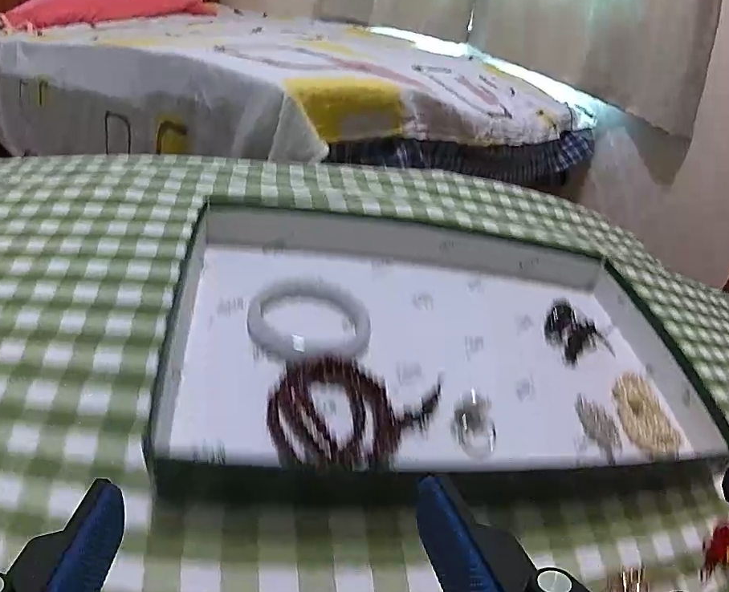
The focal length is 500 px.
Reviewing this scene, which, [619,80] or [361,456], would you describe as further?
[619,80]

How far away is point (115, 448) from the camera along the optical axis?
18.4 centimetres

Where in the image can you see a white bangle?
(308,314)

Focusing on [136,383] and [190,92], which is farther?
[190,92]

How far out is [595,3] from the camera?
1.331 metres

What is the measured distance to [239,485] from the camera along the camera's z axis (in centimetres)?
16.6

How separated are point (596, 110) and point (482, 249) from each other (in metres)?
1.576

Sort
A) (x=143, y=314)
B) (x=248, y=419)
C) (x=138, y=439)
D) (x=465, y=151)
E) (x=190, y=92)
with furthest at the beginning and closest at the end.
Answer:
(x=465, y=151) > (x=190, y=92) > (x=143, y=314) > (x=248, y=419) > (x=138, y=439)

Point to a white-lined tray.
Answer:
(177, 337)

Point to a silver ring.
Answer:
(474,423)

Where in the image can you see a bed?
[266,79]

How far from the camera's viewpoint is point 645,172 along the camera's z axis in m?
1.544

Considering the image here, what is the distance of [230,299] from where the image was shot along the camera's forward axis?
28.4 centimetres

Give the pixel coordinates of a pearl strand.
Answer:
(645, 412)

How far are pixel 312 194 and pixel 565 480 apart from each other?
0.321m

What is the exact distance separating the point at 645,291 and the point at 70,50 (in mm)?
1124

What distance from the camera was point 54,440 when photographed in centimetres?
17.7

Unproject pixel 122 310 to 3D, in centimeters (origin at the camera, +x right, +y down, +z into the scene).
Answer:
(-13.7, 0.6, 25.7)

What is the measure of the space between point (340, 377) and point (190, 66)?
0.589 m

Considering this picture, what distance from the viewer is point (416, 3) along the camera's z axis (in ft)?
5.663

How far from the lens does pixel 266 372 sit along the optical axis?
24.1 centimetres

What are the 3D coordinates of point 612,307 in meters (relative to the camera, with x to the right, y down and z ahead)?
(0.210, 0.004, 0.377)
